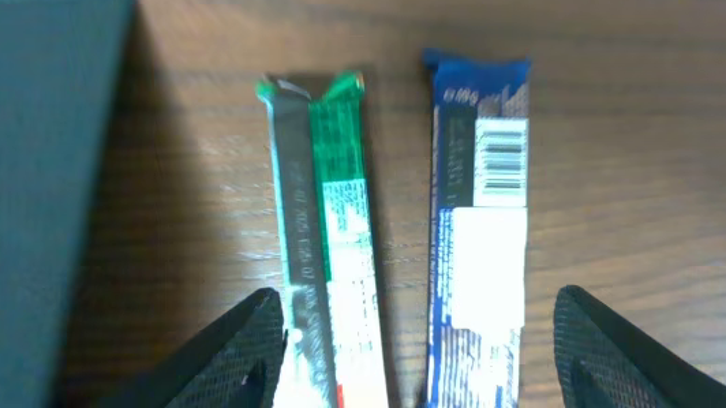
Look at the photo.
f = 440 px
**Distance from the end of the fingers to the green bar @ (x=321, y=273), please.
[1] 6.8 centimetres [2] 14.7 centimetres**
1

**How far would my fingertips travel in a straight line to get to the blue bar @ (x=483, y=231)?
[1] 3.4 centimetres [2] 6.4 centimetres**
2

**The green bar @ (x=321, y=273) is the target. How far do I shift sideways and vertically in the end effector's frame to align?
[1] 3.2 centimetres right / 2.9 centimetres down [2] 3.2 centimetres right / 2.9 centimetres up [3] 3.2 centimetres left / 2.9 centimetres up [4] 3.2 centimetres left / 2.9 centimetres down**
4

